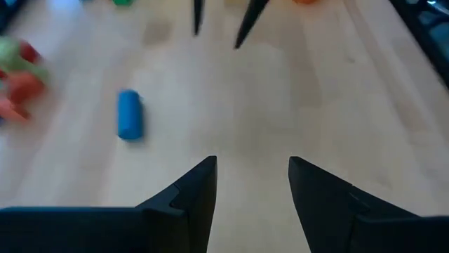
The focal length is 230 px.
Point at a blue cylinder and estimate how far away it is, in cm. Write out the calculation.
Pixel: (130, 117)
Endpoints: (130, 90), (130, 140)
Apparent size = 140 - 90 = 50 px
Physical size ≈ 6.6 cm
Depth = focal length · physical size / apparent size = 230 · 6.6 / 50 = 30.4 cm
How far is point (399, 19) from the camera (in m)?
0.410
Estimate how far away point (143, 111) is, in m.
0.313
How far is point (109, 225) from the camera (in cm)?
3.5
